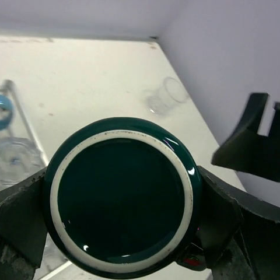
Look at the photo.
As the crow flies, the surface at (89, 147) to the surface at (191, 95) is 0.84 meters.
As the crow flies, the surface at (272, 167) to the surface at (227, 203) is 0.21 meters.
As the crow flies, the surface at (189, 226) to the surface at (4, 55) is 0.53 meters.
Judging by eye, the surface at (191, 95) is 0.90 meters from the camera.
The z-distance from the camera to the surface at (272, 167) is 0.26 meters.
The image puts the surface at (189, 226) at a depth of 0.11 meters.
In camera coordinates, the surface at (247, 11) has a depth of 0.70 meters.
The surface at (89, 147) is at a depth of 0.11 meters.
